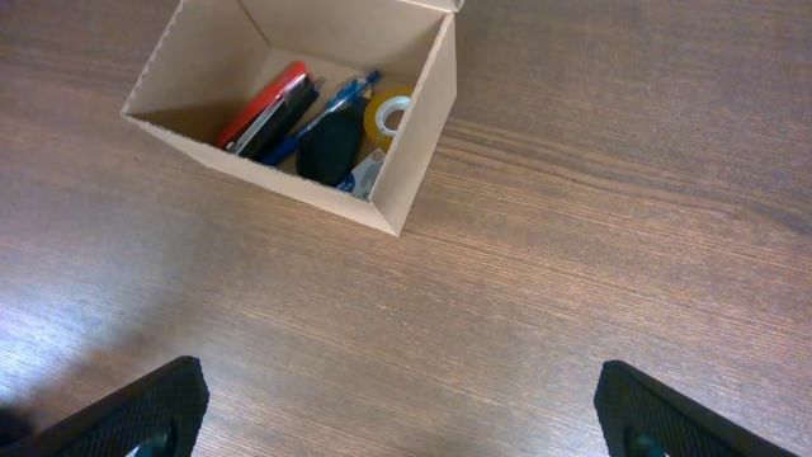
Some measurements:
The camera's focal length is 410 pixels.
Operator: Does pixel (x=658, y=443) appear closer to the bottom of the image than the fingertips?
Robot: Yes.
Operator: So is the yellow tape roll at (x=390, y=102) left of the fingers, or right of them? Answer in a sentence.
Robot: With respect to the fingers, the yellow tape roll at (x=390, y=102) is located on the left.
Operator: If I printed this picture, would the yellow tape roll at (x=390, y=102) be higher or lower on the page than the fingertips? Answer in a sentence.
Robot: The yellow tape roll at (x=390, y=102) is higher in the picture.
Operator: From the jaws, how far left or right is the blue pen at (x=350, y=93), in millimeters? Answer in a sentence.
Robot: The horizontal offset in the image from the tool tip to the blue pen at (x=350, y=93) is 47 mm left.
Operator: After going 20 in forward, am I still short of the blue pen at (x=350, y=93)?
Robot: no
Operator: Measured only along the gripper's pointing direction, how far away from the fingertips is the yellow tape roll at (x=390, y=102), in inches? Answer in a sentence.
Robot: Along the tool axis, the yellow tape roll at (x=390, y=102) sits beyond the tool tip by 11.0 in.
